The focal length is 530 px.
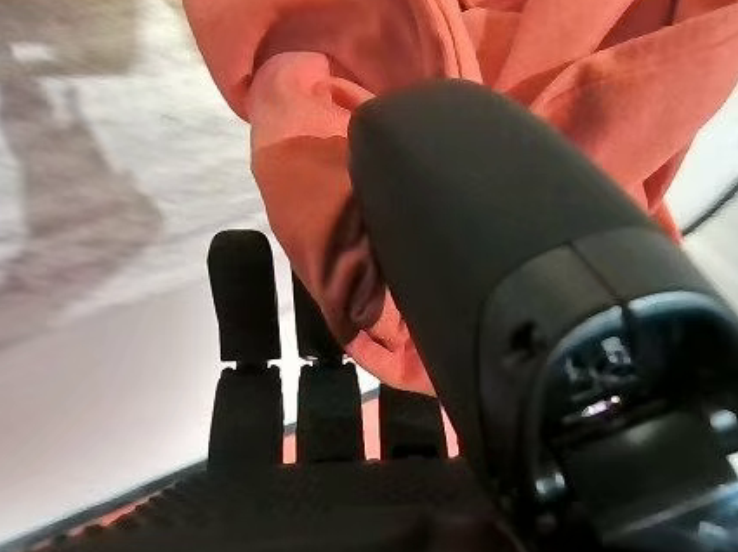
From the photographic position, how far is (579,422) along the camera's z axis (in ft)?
0.171

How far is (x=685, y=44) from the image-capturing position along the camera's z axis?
0.112 m

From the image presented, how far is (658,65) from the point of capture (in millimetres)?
113

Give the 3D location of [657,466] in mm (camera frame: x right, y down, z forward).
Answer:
(28, 18, 51)

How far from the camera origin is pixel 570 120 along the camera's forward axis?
0.373 ft

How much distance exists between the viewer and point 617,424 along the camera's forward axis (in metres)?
0.053

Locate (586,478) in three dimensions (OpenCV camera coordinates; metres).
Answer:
(0.021, 0.019, 0.051)

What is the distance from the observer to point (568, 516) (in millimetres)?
52

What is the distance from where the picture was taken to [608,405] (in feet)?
0.171

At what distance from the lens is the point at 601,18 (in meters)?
0.119

